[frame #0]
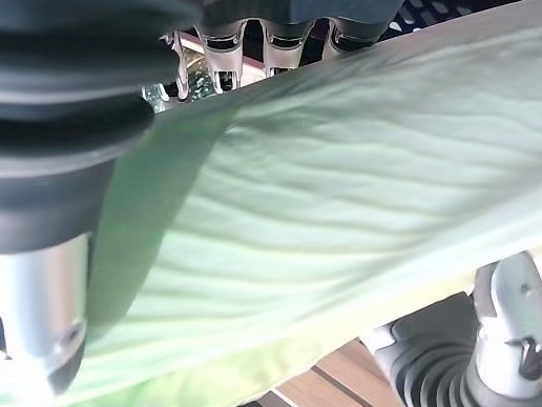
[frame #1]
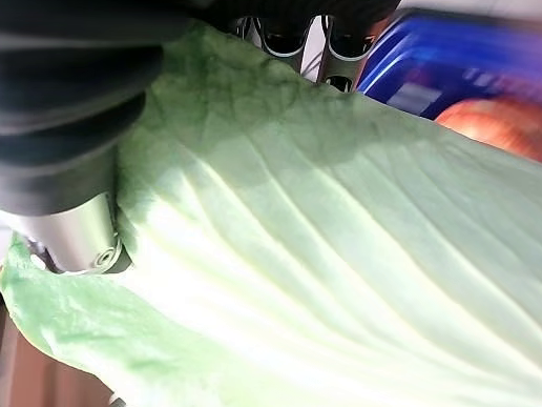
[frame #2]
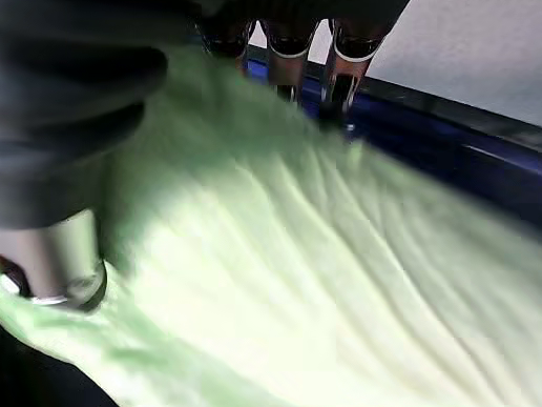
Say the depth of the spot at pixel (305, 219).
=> Roughly 10.0 centimetres.
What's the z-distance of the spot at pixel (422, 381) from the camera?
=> About 8.8 centimetres.
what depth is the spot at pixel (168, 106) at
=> 9.6 centimetres from the camera.
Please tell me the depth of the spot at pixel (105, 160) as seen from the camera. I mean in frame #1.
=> Maybe 7.0 centimetres.
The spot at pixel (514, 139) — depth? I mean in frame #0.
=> Estimated at 10.3 centimetres.
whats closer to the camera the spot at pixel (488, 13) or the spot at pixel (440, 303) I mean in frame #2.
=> Should be the spot at pixel (440, 303).
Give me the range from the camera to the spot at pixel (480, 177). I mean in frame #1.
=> About 9.4 centimetres.
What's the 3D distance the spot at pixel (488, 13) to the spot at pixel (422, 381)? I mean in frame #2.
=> Estimated: 70.5 centimetres.
